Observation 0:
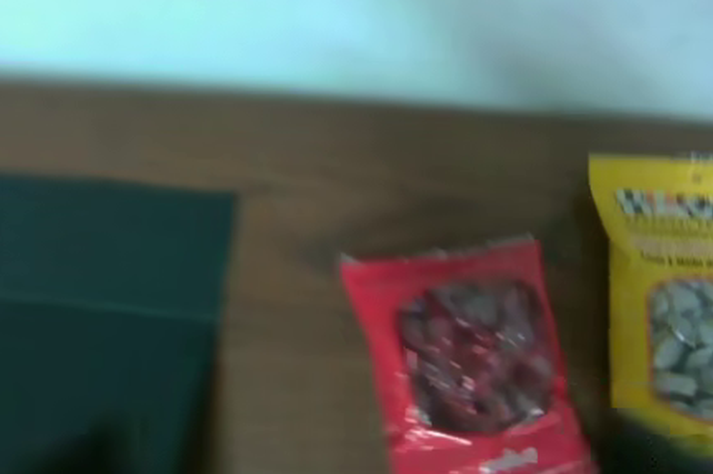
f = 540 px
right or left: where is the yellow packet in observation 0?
Right.
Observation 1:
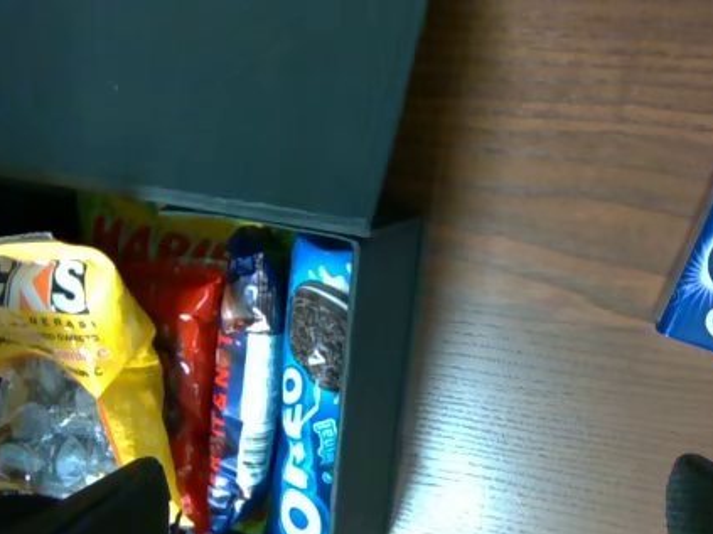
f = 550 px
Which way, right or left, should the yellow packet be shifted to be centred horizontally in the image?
Right.
